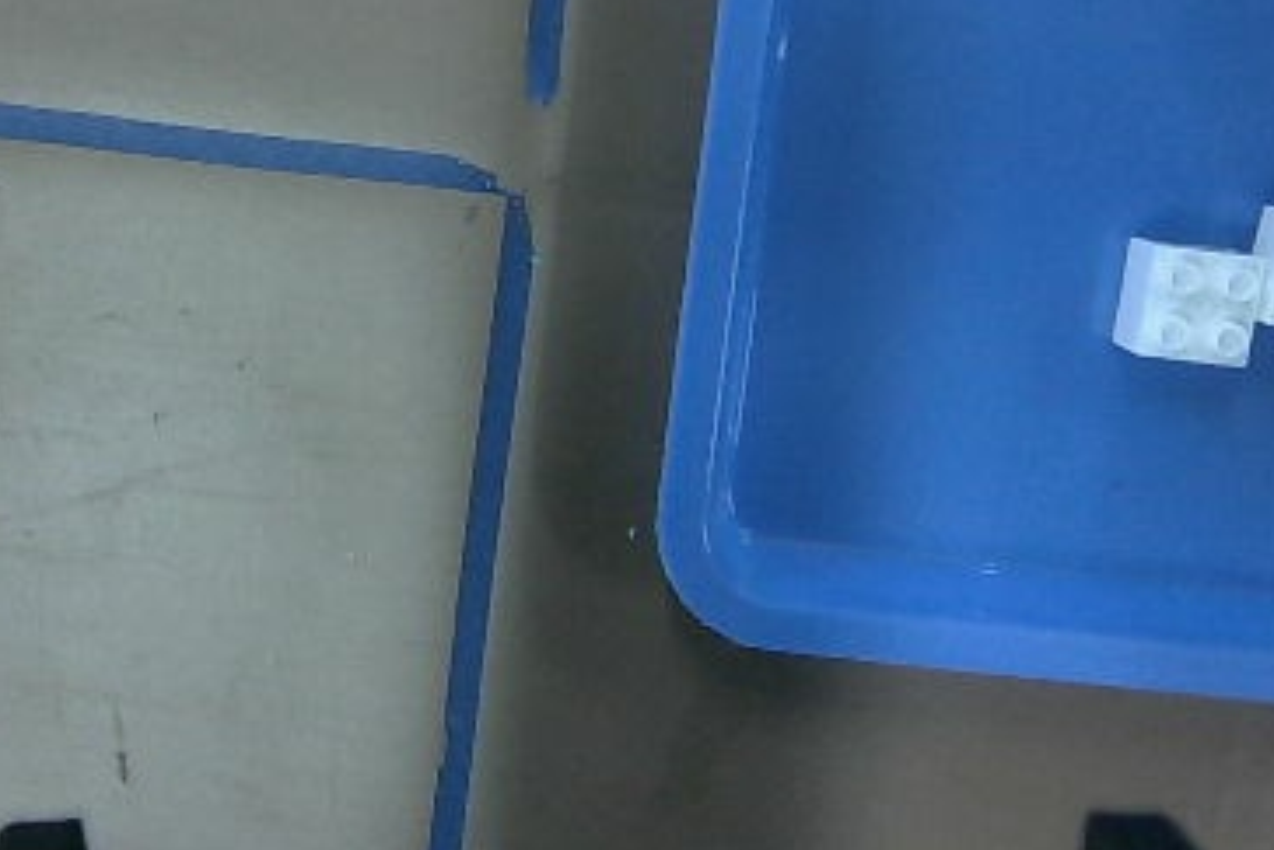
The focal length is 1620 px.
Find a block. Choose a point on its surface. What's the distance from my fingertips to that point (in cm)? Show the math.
Where the fingertips would meet: pixel (593, 832), depth ≈ 16.0 cm
Block: pixel (1184, 299), depth ≈ 46.1 cm
Forward = object depth − fingertip depth = 46.1 − 16.0 = 30.1 cm
Right of the fingertips ≈ 19.1 cm
Down from the fingertips ≈ -4.2 cm
Total distance = √(forward² + right² + down²) = √(30.1² + 19.1² + (-4.2)²) = 35.9 cm
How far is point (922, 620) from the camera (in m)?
0.46
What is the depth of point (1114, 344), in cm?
48.2
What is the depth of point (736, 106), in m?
0.45
